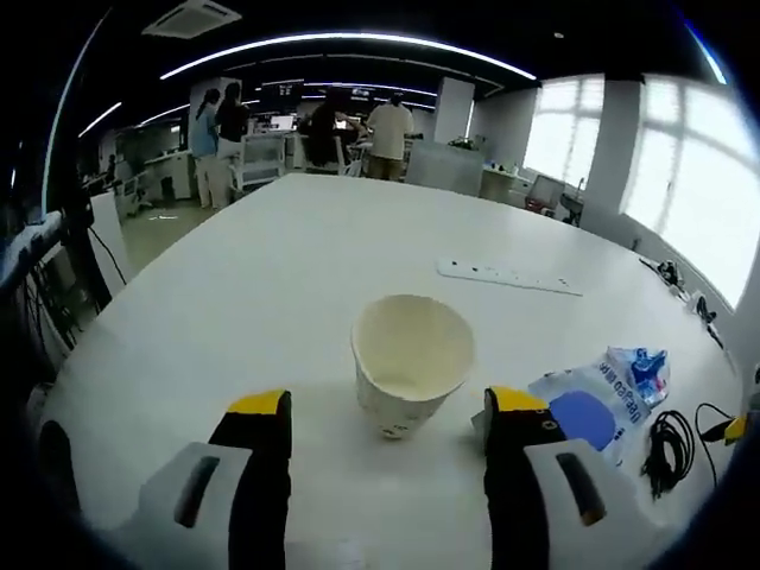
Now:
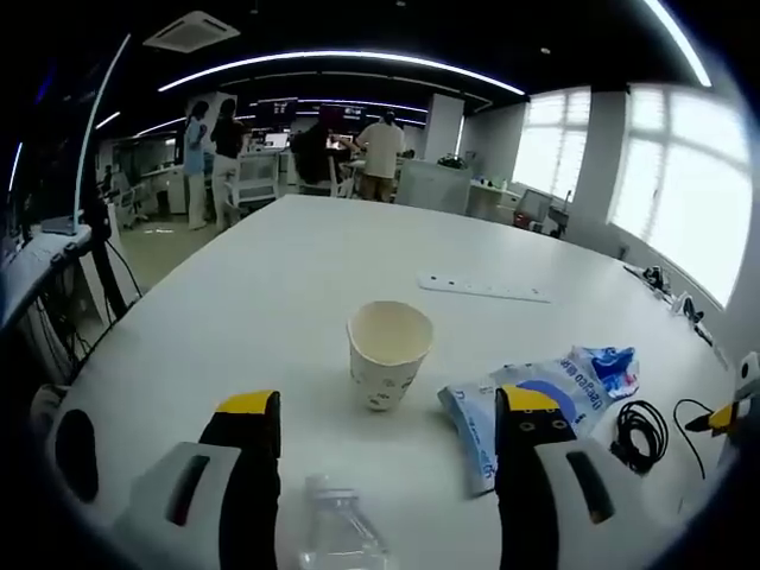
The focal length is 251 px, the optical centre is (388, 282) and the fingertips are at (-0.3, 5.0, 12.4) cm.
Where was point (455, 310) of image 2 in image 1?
[480, 302]
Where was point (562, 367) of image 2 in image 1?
[601, 373]
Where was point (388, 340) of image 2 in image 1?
[407, 350]
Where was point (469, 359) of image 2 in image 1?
[500, 361]
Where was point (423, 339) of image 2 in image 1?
[460, 348]
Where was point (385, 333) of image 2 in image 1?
[401, 339]
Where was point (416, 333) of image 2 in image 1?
[446, 340]
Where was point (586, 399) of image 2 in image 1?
[624, 411]
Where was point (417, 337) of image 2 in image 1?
[449, 346]
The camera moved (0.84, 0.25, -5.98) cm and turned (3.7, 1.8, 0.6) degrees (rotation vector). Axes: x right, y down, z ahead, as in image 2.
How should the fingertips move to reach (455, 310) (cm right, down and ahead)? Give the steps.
Same point in image 1: (480, 302)
Lens distortion: too large to triangulate
Depth by eye: about 36.3 cm
Right of the camera: about 9.9 cm
Down from the camera: about 4.2 cm
Offset = (right, down, depth) - fingertips = (9.9, 4.2, 36.3) - (-0.3, 5.0, 12.4) = (10.2, -0.8, 23.9) cm
Between the fingers? no
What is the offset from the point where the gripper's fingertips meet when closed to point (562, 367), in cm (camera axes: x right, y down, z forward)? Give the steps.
Same point in image 1: (601, 373)
Lens distortion: too large to triangulate
Depth by eye: about 25.3 cm
Right of the camera: about 22.4 cm
Down from the camera: about 11.0 cm
Offset = (right, down, depth) - fingertips = (22.4, 11.0, 25.3) - (-0.3, 5.0, 12.4) = (22.7, 6.0, 12.9) cm
Between the fingers? no
